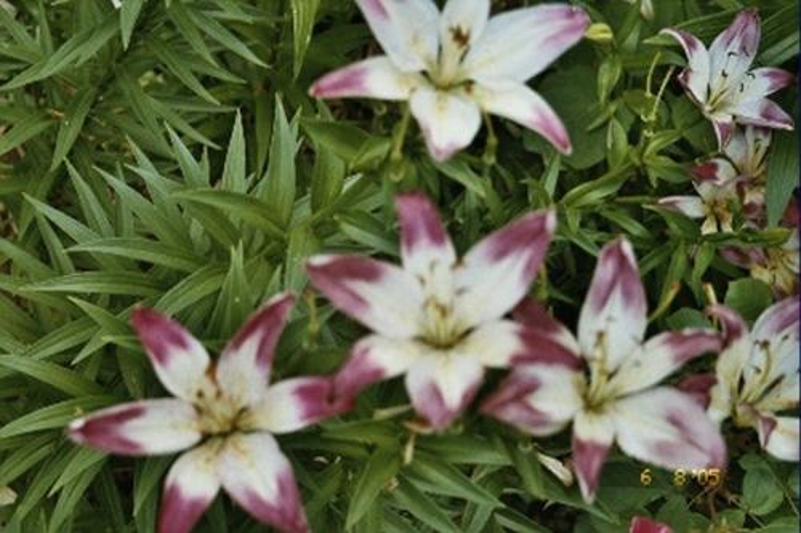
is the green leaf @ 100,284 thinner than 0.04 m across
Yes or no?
yes
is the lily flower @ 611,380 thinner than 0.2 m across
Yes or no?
yes
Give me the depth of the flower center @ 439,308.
1.24 m
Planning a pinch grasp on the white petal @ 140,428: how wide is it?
0.03 m
